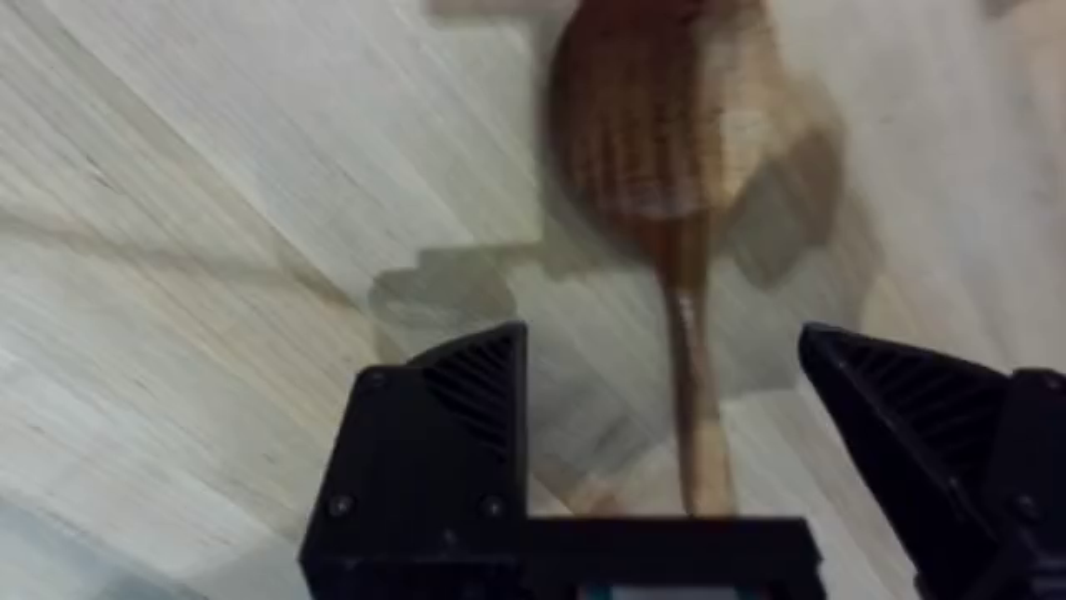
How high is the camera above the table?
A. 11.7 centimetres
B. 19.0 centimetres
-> B
